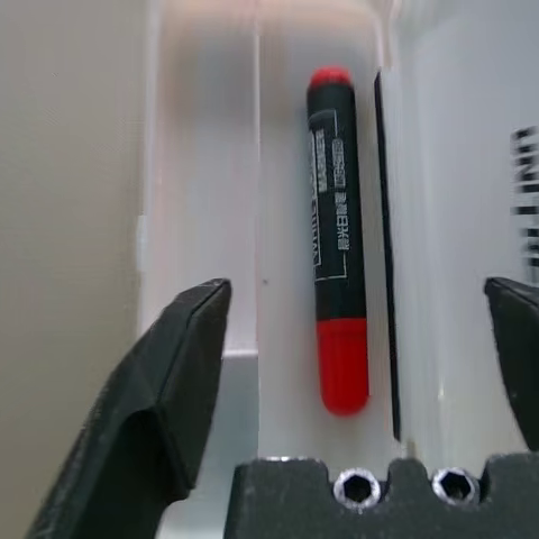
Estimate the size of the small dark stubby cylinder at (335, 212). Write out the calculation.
True size ≈ 12.5 cm
Opposite edges: (328, 67), (346, 415)
Size in the image = √((346 - 328)² + (415 - 67)²) = 348 px
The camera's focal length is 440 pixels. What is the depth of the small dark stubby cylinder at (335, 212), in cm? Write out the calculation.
Depth = focal length × true size / size in the image = 440 × 12.5 / 348 = 15.8 cm
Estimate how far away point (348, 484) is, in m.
0.06
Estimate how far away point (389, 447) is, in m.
0.15
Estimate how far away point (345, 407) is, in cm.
14.4
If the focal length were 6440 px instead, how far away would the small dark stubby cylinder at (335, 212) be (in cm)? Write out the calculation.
Depth = focal length × true size / size in the image = 6440 × 12.5 / 348 = 231.3 cm
